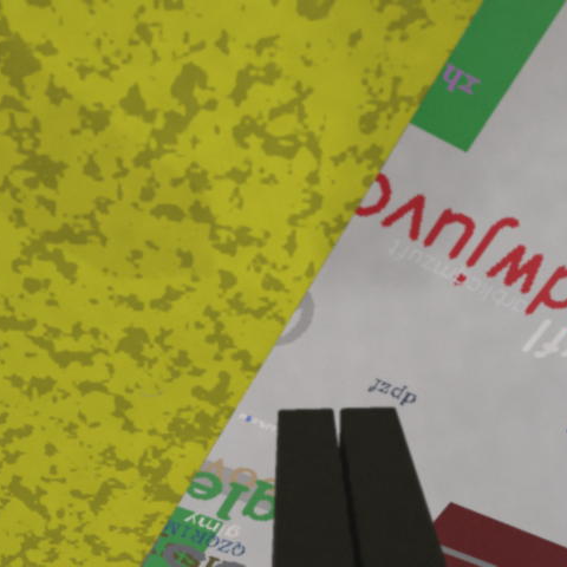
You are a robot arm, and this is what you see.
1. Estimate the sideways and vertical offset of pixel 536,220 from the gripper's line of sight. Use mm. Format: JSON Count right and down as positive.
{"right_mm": 39, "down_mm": -29}
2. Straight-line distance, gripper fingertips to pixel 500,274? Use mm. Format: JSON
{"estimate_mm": 49}
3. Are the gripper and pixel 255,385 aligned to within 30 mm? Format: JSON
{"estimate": true}
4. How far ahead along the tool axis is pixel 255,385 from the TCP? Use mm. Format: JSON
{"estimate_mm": 30}
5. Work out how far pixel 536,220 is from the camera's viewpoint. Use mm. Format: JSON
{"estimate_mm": 137}
